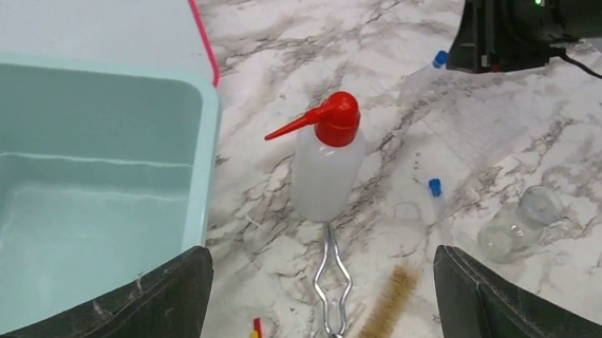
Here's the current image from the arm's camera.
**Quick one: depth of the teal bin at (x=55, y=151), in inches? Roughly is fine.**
15 in

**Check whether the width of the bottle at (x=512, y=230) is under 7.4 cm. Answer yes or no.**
yes

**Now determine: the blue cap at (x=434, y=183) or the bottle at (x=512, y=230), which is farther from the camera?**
the blue cap

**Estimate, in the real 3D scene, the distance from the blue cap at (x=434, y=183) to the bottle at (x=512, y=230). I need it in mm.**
102 mm

